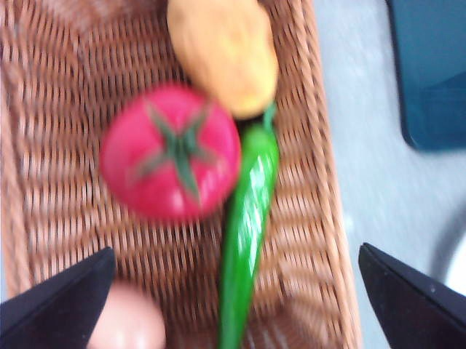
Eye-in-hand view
Q: Gripper pointing at the green pepper with under 0.026 m of offset from its axis?
A: No
Q: which one closer to gripper, the glossy red tomato or the orange fruit?
A: The glossy red tomato
Q: How much left-right adjustment before the fingers are lined up with the pale egg?
A: 0.070 m left
Q: In the picture from the camera on the wrist, what's the up/down difference between the pale egg and the gripper's direction line?
A: 0.086 m down
